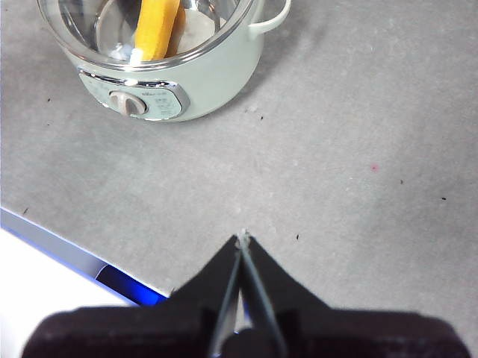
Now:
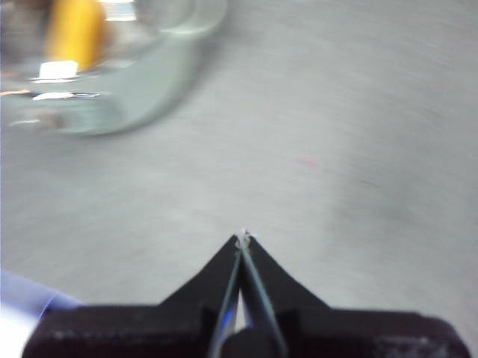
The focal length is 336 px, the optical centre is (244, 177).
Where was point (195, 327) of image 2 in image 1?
on the gripper
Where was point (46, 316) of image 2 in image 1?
on the gripper
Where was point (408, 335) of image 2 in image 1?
on the gripper
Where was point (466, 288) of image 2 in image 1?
out of view
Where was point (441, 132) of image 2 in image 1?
out of view
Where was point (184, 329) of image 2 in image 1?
on the gripper
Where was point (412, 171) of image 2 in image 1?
out of view
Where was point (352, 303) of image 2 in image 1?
hidden
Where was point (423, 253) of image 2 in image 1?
out of view
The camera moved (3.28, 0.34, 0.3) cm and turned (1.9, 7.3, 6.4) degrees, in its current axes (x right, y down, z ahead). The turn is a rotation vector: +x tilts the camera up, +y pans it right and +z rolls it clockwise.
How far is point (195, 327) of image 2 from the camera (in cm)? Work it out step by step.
Same point in image 1: it moves with the camera, so can't triangulate
Depth by eye ≈ 5.4 cm
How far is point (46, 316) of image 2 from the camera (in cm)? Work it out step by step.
Same point in image 1: it moves with the camera, so can't triangulate
Depth by eye ≈ 5.6 cm
